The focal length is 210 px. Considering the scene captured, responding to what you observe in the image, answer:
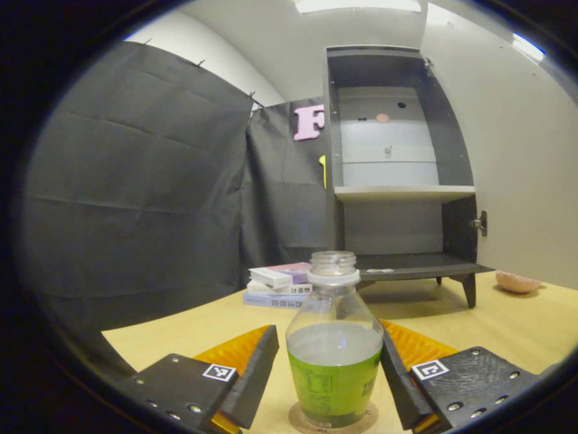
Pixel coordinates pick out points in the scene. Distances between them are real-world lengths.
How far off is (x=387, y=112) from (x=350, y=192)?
0.59 meters

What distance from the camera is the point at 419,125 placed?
2.113 feet

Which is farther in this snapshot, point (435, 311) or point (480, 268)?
point (435, 311)

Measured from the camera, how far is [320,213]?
3.517 feet

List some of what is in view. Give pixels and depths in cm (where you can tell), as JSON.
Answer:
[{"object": "round cork coaster", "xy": [300, 424]}, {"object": "dark cabinet", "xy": [393, 147], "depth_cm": 68.1}, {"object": "clear bottle", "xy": [334, 363]}]

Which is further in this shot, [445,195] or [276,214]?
[276,214]

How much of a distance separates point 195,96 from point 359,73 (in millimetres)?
944

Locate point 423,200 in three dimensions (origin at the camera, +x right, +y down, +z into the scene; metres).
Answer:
(0.395, -0.060, 0.506)

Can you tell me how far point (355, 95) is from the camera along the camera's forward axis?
2.448 feet

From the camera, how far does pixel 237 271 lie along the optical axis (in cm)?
109.5

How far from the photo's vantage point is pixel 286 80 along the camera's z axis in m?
2.45

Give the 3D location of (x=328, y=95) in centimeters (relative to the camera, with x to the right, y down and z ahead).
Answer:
(9.5, -38.6, 46.3)

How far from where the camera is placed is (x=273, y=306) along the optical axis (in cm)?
54.5

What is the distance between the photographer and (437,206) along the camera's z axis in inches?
23.39

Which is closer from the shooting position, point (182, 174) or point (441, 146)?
point (441, 146)

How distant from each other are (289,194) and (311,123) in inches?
23.81

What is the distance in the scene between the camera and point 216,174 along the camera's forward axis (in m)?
1.09

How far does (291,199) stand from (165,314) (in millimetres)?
963
